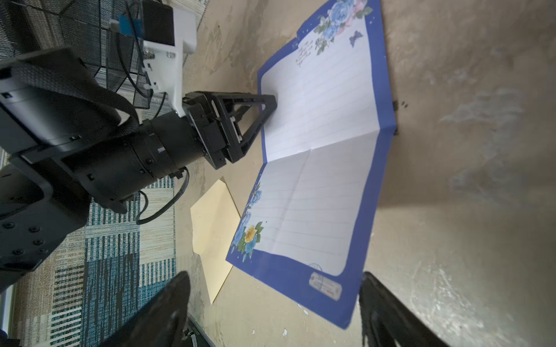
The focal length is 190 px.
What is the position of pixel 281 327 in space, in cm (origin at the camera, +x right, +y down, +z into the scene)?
(0.8, 18.0, 24.1)

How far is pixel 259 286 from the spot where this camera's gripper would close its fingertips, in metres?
0.209

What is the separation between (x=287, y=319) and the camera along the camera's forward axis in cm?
23.3

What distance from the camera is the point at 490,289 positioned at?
106 millimetres

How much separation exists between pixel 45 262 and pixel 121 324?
28.9cm

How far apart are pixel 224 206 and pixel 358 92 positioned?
295 mm

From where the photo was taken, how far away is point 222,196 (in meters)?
0.384

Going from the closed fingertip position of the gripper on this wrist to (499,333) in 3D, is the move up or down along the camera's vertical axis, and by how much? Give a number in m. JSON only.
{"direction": "down", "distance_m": 0.030}

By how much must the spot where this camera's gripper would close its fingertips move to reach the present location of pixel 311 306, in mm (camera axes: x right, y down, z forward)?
(20, 19, 13)

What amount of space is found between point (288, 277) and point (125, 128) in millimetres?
188

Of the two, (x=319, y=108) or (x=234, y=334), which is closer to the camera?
(x=319, y=108)

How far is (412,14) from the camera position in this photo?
137 millimetres

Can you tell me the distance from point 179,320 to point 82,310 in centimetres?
82.8

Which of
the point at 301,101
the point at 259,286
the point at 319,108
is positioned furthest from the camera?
the point at 259,286

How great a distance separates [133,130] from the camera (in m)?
0.189

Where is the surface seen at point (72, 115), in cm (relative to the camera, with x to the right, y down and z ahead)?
(-15.5, -4.0, 14.9)

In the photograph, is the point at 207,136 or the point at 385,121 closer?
the point at 385,121

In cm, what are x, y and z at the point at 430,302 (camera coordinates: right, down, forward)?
(10.1, 8.0, 12.7)

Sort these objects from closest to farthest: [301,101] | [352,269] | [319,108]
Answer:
[352,269]
[319,108]
[301,101]

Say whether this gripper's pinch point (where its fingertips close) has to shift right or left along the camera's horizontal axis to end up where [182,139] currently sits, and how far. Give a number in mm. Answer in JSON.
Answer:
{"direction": "left", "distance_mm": 99}

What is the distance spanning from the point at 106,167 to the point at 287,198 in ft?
0.559

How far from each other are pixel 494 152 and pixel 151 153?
26.0 cm

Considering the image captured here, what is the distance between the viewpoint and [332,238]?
126 millimetres

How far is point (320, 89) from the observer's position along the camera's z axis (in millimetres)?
199

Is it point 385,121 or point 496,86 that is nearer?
point 496,86

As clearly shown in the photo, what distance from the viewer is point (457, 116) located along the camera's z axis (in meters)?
0.118

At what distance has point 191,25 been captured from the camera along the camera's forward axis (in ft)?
0.626
